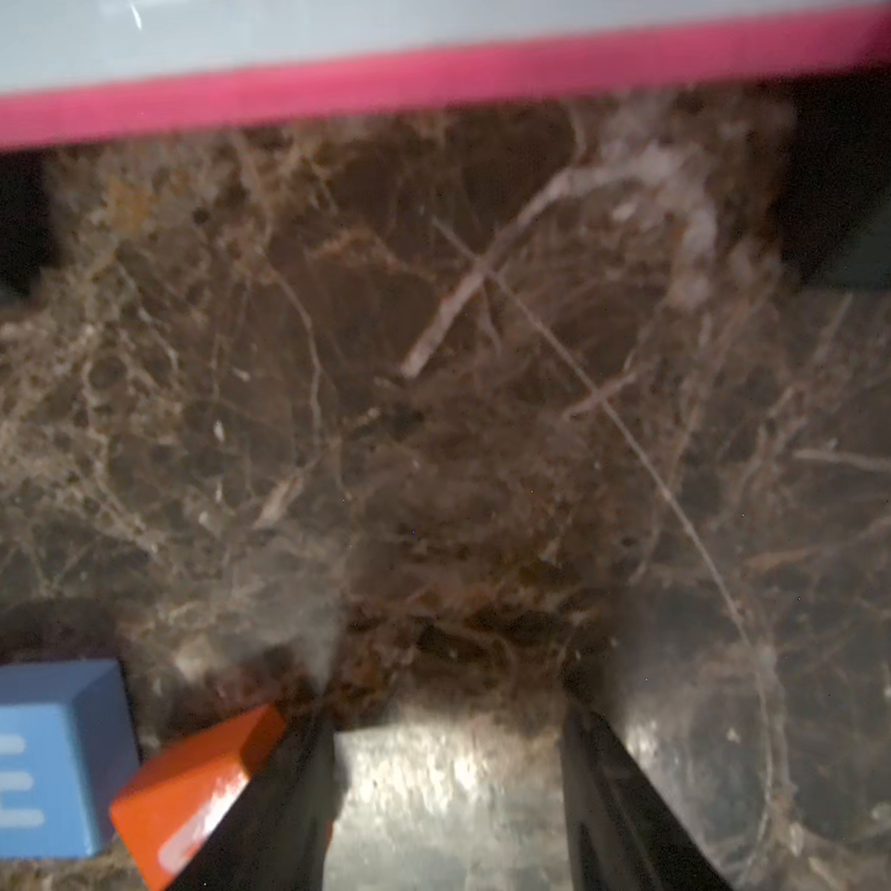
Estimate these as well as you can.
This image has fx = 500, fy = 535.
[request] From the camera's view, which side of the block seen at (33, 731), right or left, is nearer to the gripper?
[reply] Right
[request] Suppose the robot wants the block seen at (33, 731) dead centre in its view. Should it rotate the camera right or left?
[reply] Left
